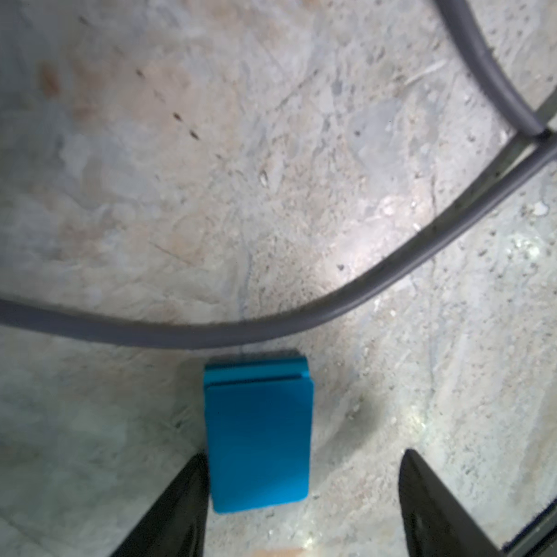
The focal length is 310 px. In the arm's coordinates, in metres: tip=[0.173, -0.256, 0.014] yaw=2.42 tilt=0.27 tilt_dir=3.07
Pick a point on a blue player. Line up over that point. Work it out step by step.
Blue player: pixel (257, 433)
Where the gripper would land: (304, 461)
Gap right in the picture: about -0.014 m
Gap up in the picture: about 0.016 m
Picture right, in the arm's axes = (cos(yaw), sin(yaw)) = (cos(2.42), sin(2.42)) = (-0.751, 0.661)
Picture up, in the arm's axes = (-sin(yaw), cos(yaw)) = (-0.661, -0.751)
Move = gap right * picture right + gap up * picture up = -0.014 * (-0.751, 0.661) + 0.016 * (-0.661, -0.751) = (0.000, -0.021) m
Goal = tip + move = (0.173, -0.256) + (0.000, -0.021) = (0.173, -0.277) m
Distance to move = sqrt(0.000^2 + (-0.021)^2) = 0.021 m
Lined up before moving (within 0.02 m)? 0.021 >= 0.02, so no
